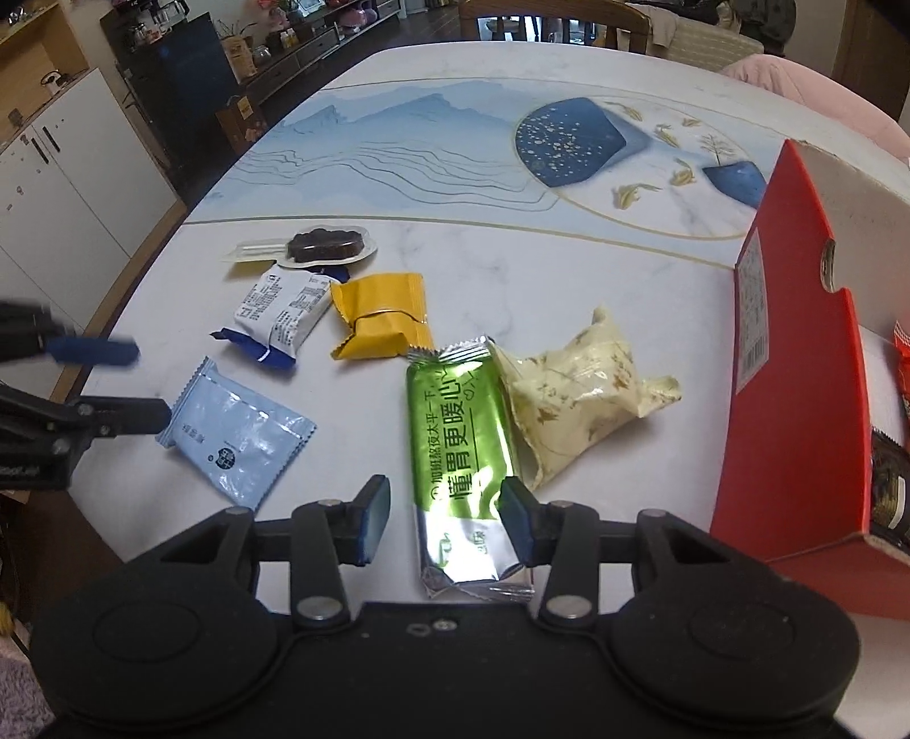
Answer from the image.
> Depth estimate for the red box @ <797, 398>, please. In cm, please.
11.8cm
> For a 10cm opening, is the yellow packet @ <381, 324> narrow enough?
Yes
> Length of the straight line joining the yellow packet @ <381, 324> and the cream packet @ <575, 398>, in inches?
4.3in
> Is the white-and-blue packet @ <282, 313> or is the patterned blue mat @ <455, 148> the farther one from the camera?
The patterned blue mat
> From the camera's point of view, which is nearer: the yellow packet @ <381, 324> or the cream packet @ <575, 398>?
The cream packet
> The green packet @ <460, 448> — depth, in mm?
165mm
